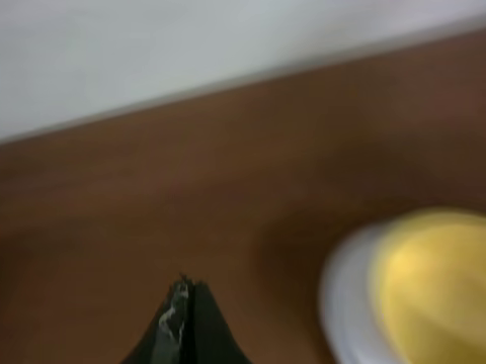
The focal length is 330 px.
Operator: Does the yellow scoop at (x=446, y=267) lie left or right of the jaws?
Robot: right
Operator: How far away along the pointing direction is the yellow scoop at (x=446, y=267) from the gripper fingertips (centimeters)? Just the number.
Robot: 12.1
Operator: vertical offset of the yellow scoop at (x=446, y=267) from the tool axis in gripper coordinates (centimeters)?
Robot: down 9.2
